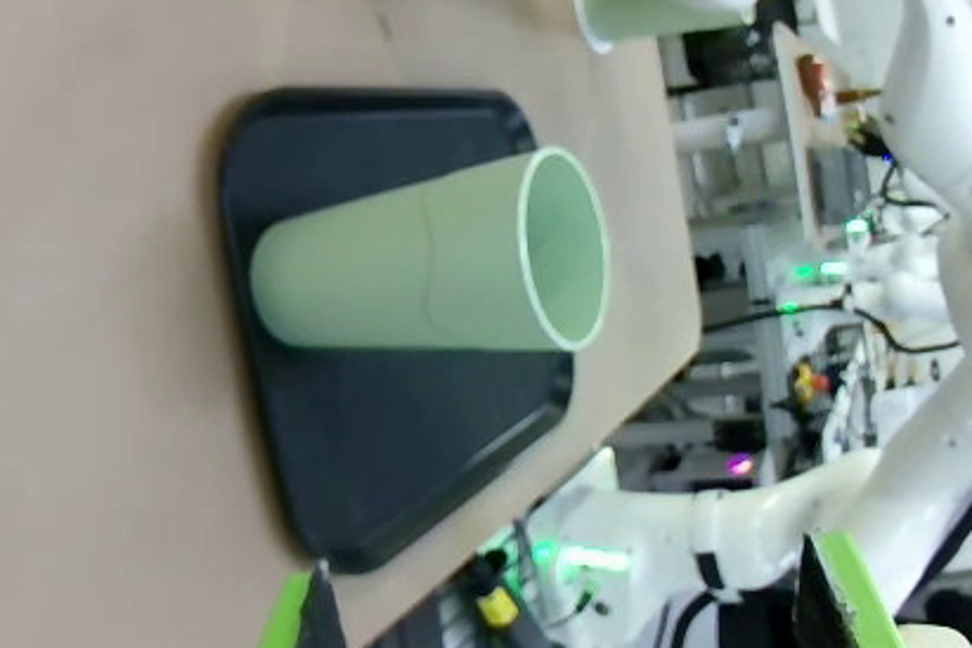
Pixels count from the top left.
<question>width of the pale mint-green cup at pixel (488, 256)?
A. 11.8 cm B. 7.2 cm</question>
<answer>B.</answer>
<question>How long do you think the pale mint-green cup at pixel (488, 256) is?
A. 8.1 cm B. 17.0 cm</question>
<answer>B.</answer>
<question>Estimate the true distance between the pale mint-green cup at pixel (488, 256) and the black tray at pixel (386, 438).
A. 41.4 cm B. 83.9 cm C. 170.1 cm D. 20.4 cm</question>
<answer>D.</answer>
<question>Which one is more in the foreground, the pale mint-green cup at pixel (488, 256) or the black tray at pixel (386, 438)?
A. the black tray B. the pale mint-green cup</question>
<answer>B.</answer>
